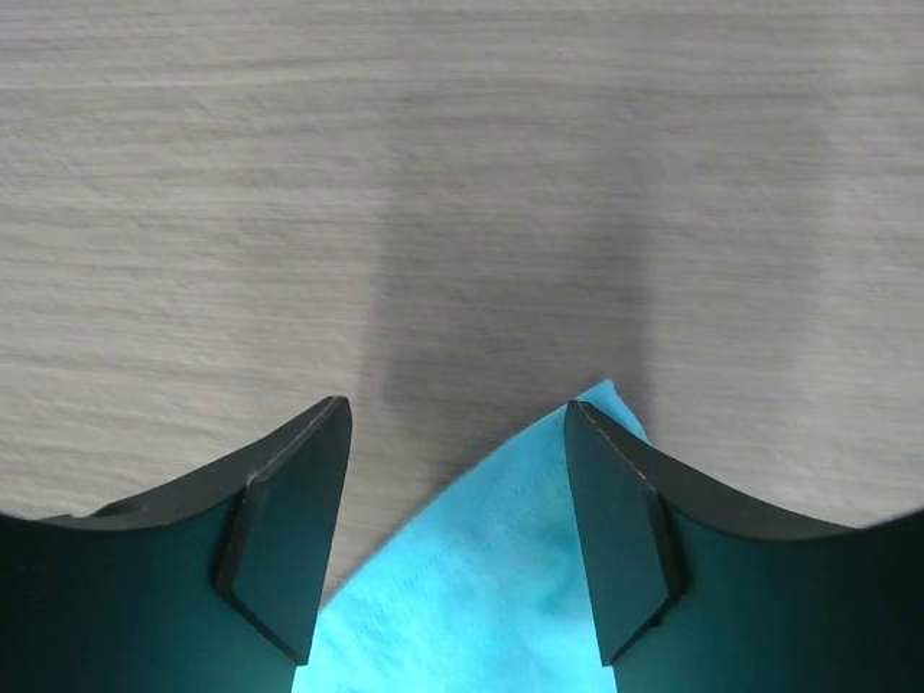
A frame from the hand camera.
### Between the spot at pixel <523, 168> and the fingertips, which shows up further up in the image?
the spot at pixel <523, 168>

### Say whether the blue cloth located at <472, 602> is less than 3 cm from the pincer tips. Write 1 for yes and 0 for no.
0

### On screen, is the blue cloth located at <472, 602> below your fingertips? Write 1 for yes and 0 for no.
1

